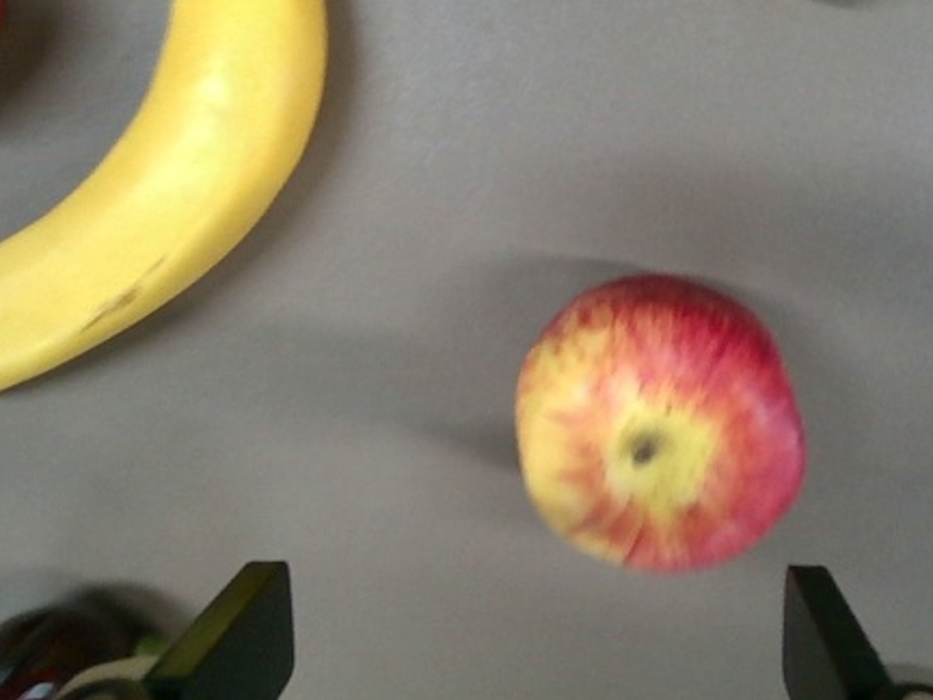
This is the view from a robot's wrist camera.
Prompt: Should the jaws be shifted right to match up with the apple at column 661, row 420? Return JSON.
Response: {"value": true}

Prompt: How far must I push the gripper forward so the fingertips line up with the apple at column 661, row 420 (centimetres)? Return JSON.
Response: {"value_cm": 3.0}

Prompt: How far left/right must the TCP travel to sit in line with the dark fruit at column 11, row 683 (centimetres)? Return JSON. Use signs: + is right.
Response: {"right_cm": -15.1}

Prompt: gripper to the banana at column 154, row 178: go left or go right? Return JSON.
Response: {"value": "left"}

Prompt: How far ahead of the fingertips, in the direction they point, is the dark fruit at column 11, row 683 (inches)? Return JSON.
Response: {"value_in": 2.4}

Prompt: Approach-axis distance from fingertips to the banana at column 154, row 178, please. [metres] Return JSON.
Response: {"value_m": 0.052}

